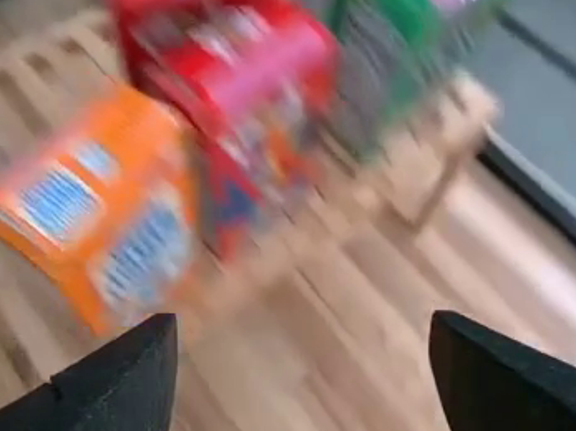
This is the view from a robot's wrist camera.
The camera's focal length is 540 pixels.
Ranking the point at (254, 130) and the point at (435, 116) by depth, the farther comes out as the point at (435, 116).
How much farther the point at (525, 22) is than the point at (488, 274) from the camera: 153.1 cm.
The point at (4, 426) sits 5.8 cm from the camera.
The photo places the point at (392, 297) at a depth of 48.9 cm.
